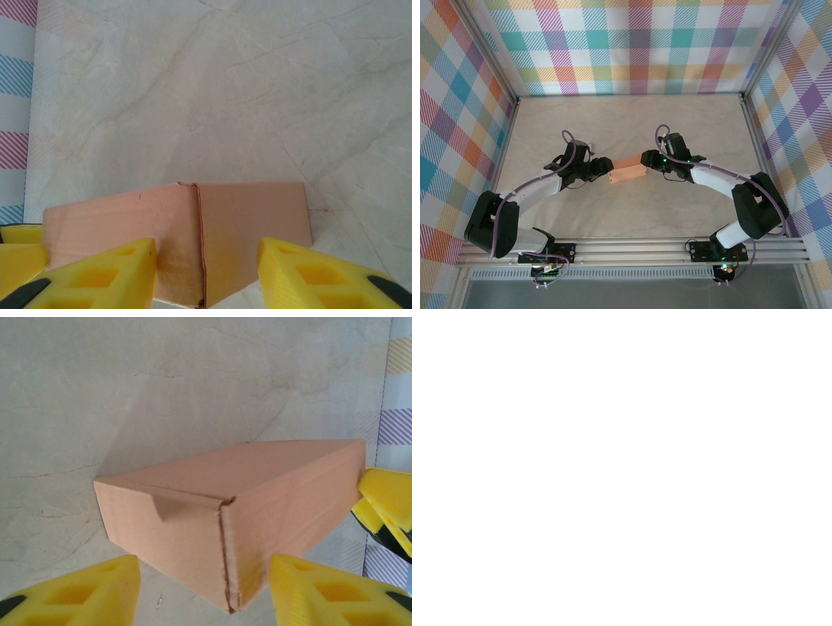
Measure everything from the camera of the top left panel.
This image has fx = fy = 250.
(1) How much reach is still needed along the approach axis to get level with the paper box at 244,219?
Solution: ~13 mm
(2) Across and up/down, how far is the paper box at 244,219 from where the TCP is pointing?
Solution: Right 16 mm, up 4 mm
